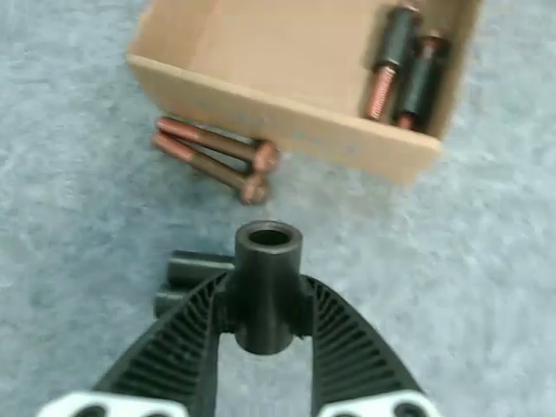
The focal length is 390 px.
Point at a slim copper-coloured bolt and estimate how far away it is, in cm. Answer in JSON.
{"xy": [263, 155], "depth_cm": 20.9}
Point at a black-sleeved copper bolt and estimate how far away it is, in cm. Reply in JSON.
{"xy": [404, 17], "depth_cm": 22.2}
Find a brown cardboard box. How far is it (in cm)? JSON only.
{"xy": [273, 69], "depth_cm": 23.6}
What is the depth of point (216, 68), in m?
0.238
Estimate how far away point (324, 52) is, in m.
0.237
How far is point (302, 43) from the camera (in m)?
0.239
